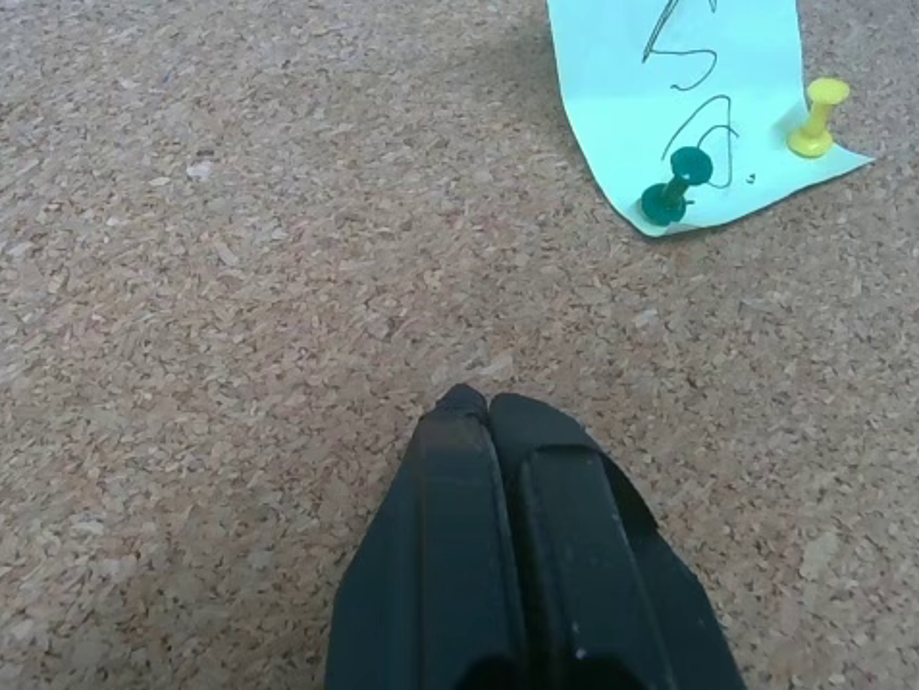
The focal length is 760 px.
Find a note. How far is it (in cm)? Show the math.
Location: (671, 33)
Edge pixels: (558, 78), (797, 3)
Apparent size = sqrt((797 - 558)^2 + (78 - 3)^2) = 250 px
Actual size: about 4.8 cm
Distance = focal length * actual size / apparent size = 760 * 4.8 / 250 = 14.6 cm
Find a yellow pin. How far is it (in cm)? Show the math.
Location: (813, 114)
Edge pixels: (804, 158), (836, 77)
Apparent size = sqrt((836 - 804)^2 + (158 - 77)^2) = 87 px
Actual size: about 1.5 cm
Distance = focal length * actual size / apparent size = 760 * 1.5 / 87 = 13.1 cm
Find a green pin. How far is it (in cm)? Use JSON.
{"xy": [675, 189], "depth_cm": 12.2}
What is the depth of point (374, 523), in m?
0.081
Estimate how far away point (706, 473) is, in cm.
10.3
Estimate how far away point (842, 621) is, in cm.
9.4
